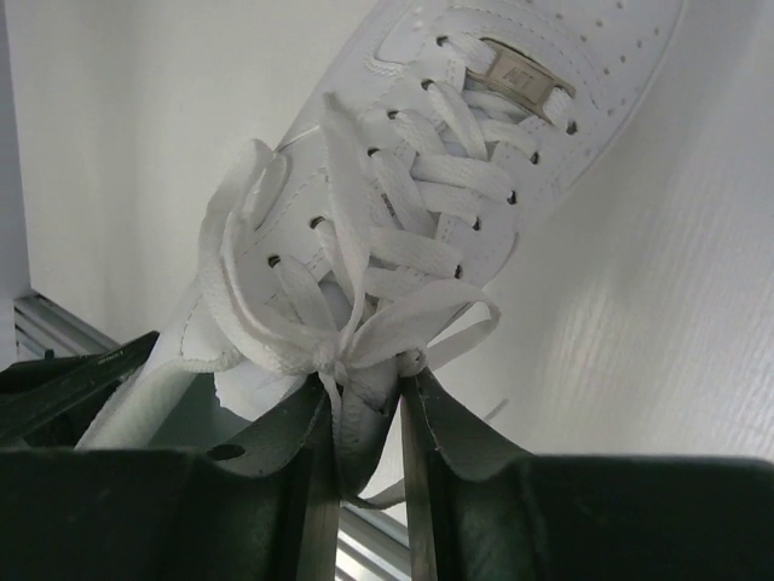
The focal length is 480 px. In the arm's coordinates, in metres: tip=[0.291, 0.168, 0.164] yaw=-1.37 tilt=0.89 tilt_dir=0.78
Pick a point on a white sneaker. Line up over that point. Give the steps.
White sneaker: pixel (450, 127)
Spot straight below the gripper: (522, 295)
Gap right in the image ~ 0.014 m, ignoring height (the point only appears left of the landing spot because of the viewpoint)
Gap up in the image ~ 0.071 m
Image right, in the arm's axes = (cos(yaw), sin(yaw)) = (cos(-1.37), sin(-1.37)) = (0.199, -0.980)
Image up, in the arm's axes = (-sin(yaw), cos(yaw)) = (0.980, 0.199)
Move = gap right * image right + gap up * image up = 0.014 * (0.199, -0.980) + 0.071 * (0.980, 0.199) = (0.072, 0.000) m
New position = tip + move = (0.291, 0.168) + (0.072, 0.000) = (0.363, 0.168) m
Distance to move = sqrt(0.072**2 + 0.000**2) = 0.072 m
Lined up to begin with (within 0.02 m)? 0.072 >= 0.02, so no
